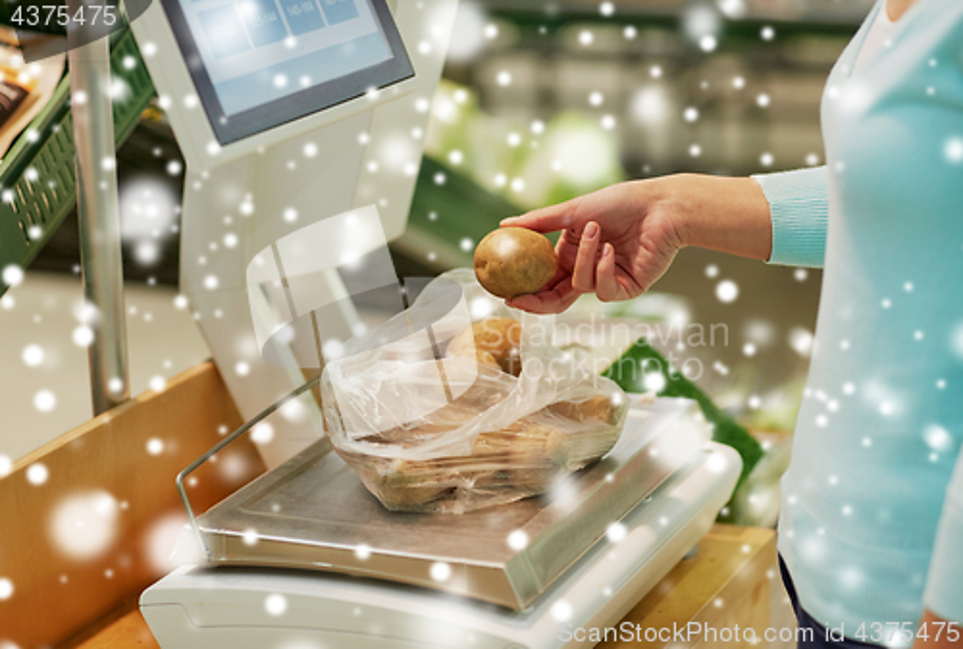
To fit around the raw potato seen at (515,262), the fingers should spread 6.1 centimeters.
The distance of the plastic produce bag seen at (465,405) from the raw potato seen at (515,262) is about 11.6 centimeters.
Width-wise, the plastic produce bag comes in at 23.5 centimeters.
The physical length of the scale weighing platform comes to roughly 45.0 centimeters.
